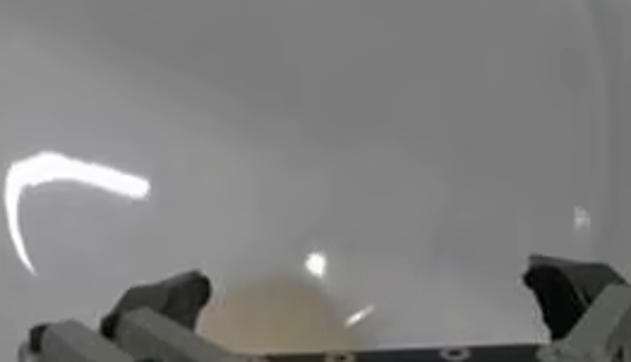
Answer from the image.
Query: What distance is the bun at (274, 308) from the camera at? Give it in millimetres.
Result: Close to 338 millimetres.
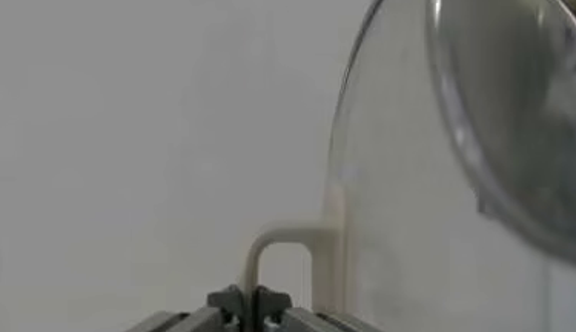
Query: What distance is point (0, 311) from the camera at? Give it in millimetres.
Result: Close to 510 millimetres.
